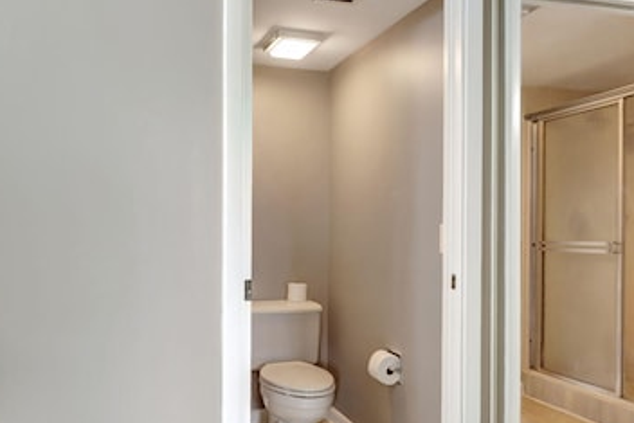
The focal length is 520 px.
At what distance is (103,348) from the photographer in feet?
5.15

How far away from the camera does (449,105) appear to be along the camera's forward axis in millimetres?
2133

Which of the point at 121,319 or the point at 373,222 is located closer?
the point at 121,319

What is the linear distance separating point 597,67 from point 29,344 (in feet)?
6.49

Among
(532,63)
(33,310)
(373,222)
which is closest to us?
(33,310)

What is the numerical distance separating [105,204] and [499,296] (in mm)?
1501

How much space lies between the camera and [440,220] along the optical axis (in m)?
2.32

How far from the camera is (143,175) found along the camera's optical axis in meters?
1.63

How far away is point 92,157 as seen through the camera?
157 cm

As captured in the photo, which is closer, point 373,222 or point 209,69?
point 209,69

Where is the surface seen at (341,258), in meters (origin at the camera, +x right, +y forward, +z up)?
(0.14, 3.30, -0.30)

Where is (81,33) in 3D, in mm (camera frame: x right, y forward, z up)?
(-744, 1566, 560)

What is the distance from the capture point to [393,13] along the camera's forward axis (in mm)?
2618

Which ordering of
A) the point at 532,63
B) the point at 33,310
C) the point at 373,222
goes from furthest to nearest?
the point at 373,222 → the point at 532,63 → the point at 33,310

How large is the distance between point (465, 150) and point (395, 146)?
2.13 feet

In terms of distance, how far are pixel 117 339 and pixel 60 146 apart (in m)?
0.64

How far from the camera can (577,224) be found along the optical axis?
1873mm

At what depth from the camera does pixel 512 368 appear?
2045mm

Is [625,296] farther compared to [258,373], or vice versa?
[258,373]

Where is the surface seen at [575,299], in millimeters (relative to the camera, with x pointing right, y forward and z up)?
(890, 1907, -311)

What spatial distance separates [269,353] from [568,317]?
66.9 inches

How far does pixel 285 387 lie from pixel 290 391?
33 millimetres

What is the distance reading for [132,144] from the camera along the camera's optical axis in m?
1.62
